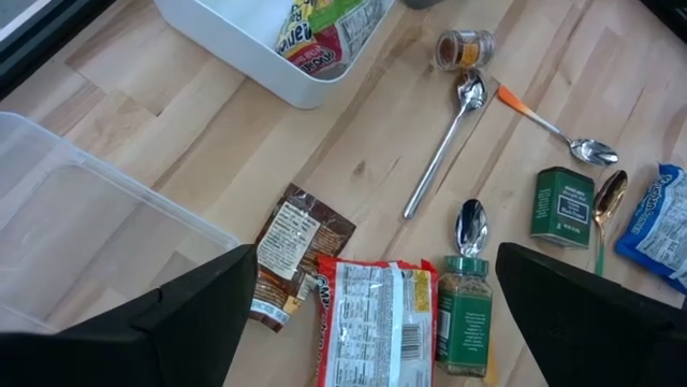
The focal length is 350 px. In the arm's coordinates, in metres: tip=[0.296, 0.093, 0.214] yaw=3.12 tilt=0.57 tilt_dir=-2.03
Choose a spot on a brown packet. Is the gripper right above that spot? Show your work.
Brown packet: pixel (306, 231)
Spot straight below the gripper: (297, 254)
Offset right in the image: about 0.008 m
Offset up in the image: about 0.021 m
Image right, in the arm's axes = (cos(yaw), sin(yaw)) = (cos(3.12), sin(3.12)) = (-1.000, 0.022)
Image up, in the arm's axes = (-sin(yaw), cos(yaw)) = (-0.022, -1.000)
Move = offset right * image right + offset up * image up = 0.008 * (-1.000, 0.022) + 0.021 * (-0.022, -1.000) = (-0.008, -0.021) m
Goal = tip + move = (0.296, 0.093) + (-0.008, -0.021) = (0.288, 0.072) m
Distance to move = sqrt((-0.008)^2 + (-0.021)^2) = 0.022 m
Lined up (within 0.02 m)? 0.022 >= 0.02, so no
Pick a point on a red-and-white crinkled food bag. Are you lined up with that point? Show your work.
Red-and-white crinkled food bag: pixel (378, 295)
Spot straight below the gripper: (297, 254)
Offset right in the image: about 0.070 m
Offset up in the image: about -0.036 m
Image right, in the arm's axes = (cos(yaw), sin(yaw)) = (cos(3.12), sin(3.12)) = (-1.000, 0.022)
Image up, in the arm's axes = (-sin(yaw), cos(yaw)) = (-0.022, -1.000)
Move = offset right * image right + offset up * image up = 0.070 * (-1.000, 0.022) + (-0.036) * (-0.022, -1.000) = (-0.069, 0.038) m
Goal = tip + move = (0.296, 0.093) + (-0.069, 0.038) = (0.227, 0.131) m
Distance to move = sqrt((-0.069)^2 + 0.038^2) = 0.079 m
Lined up (within 0.02 m)? 0.079 >= 0.02, so no
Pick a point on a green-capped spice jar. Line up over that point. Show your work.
Green-capped spice jar: pixel (464, 286)
Spot straight below the gripper: (297, 254)
Offset right in the image: about 0.154 m
Offset up in the image: about -0.030 m
Image right, in the arm's axes = (cos(yaw), sin(yaw)) = (cos(3.12), sin(3.12)) = (-1.000, 0.022)
Image up, in the arm's axes = (-sin(yaw), cos(yaw)) = (-0.022, -1.000)
Move = offset right * image right + offset up * image up = 0.154 * (-1.000, 0.022) + (-0.030) * (-0.022, -1.000) = (-0.153, 0.033) m
Goal = tip + move = (0.296, 0.093) + (-0.153, 0.033) = (0.143, 0.126) m
Distance to move = sqrt((-0.153)^2 + 0.033^2) = 0.157 m
Already lined up (within 0.02 m)? 0.157 >= 0.02, so no
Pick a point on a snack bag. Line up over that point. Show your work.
Snack bag: pixel (327, 27)
Spot straight below the gripper: (297, 254)
Offset right in the image: about 0.008 m
Offset up in the image: about 0.165 m
Image right, in the arm's axes = (cos(yaw), sin(yaw)) = (cos(3.12), sin(3.12)) = (-1.000, 0.022)
Image up, in the arm's axes = (-sin(yaw), cos(yaw)) = (-0.022, -1.000)
Move = offset right * image right + offset up * image up = 0.008 * (-1.000, 0.022) + 0.165 * (-0.022, -1.000) = (-0.012, -0.165) m
Goal = tip + move = (0.296, 0.093) + (-0.012, -0.165) = (0.284, -0.072) m
Distance to move = sqrt((-0.012)^2 + (-0.165)^2) = 0.165 m
Already lined up (within 0.02 m)? 0.165 >= 0.02, so no
